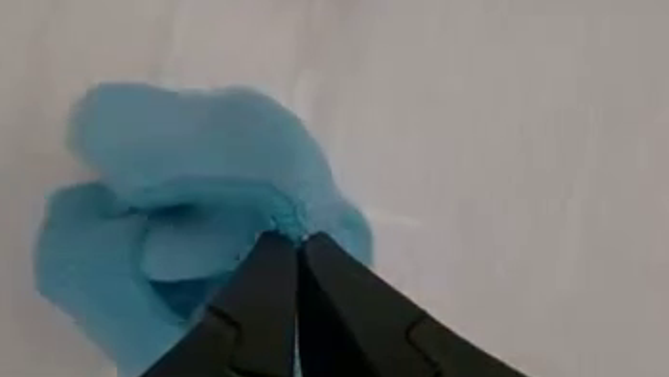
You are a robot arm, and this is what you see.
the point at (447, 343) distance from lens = 7.1 cm
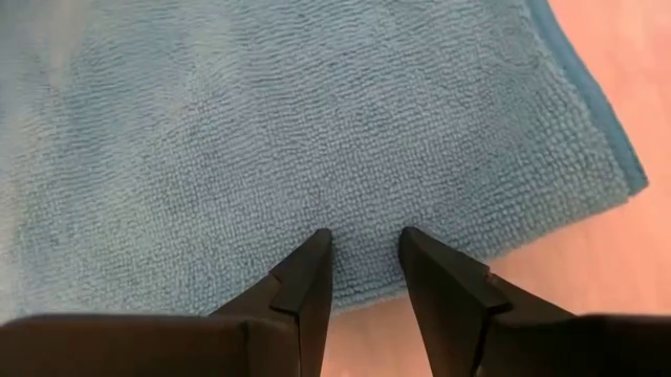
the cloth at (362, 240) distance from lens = 11.3 cm
